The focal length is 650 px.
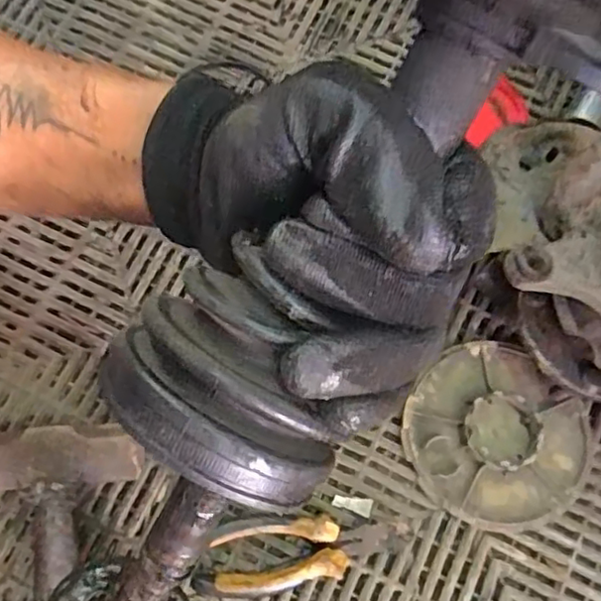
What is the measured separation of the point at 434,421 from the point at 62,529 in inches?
11.05

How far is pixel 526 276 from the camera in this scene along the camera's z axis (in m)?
0.410

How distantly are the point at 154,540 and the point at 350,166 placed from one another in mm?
185

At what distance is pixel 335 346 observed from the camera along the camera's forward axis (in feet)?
0.616

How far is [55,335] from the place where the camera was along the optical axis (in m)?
0.498

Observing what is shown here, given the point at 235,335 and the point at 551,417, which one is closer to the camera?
the point at 235,335

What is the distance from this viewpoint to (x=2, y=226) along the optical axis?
1.701 feet

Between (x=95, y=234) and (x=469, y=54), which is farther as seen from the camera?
(x=95, y=234)

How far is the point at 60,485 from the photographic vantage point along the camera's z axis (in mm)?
421

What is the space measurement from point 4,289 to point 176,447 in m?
0.379

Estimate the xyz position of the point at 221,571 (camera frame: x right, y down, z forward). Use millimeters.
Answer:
(-56, 195, 448)

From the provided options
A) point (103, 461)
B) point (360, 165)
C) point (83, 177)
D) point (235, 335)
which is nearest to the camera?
point (360, 165)

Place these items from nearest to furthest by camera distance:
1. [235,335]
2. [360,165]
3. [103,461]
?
[360,165] < [235,335] < [103,461]

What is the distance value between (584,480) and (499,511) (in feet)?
0.238

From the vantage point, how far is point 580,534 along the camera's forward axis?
0.488 meters

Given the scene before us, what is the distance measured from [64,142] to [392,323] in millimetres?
146

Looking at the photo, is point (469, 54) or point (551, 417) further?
point (551, 417)

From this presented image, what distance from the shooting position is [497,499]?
0.485m

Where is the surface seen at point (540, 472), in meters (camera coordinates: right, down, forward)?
(0.177, 0.129, 0.492)

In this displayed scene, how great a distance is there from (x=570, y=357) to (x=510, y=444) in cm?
7.9

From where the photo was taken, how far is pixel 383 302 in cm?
19.4

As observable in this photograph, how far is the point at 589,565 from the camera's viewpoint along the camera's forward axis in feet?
1.577

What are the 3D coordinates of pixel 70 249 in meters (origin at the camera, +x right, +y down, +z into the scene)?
(-0.189, -0.042, 0.522)
